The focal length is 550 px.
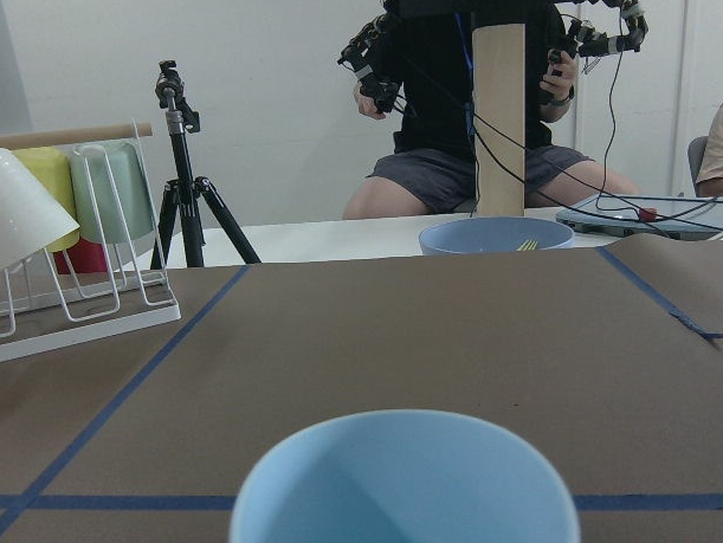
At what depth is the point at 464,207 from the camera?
1422 mm

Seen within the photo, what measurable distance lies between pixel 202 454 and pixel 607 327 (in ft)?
0.978

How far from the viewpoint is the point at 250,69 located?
2.260m

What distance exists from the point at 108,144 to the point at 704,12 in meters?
2.466

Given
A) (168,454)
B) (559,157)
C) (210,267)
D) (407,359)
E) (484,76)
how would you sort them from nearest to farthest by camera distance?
(168,454), (407,359), (210,267), (484,76), (559,157)

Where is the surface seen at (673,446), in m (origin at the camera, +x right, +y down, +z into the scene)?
(0.156, 0.087, 0.274)

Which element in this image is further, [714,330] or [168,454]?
[714,330]

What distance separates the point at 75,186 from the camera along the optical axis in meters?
0.481

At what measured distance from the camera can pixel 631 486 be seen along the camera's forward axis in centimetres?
25.0

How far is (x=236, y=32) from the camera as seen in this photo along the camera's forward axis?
222.1 cm

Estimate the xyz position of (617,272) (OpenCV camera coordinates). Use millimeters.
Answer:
(241, 1, 520)

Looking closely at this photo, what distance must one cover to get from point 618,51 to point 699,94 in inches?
55.45

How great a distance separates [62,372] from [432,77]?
47.35 inches

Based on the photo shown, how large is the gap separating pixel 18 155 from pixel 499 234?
0.583m

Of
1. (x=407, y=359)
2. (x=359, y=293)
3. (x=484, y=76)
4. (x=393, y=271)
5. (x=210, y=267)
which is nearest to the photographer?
(x=407, y=359)

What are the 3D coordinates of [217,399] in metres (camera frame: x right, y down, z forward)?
(-0.093, 0.082, 0.354)

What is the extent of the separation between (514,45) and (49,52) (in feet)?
6.694

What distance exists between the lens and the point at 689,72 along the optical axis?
2.225 m

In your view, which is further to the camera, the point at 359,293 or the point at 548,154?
the point at 548,154

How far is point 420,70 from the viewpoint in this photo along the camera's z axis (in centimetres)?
134.0

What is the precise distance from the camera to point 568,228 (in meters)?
0.708

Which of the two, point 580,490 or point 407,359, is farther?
point 407,359

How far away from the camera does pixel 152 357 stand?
0.422 metres
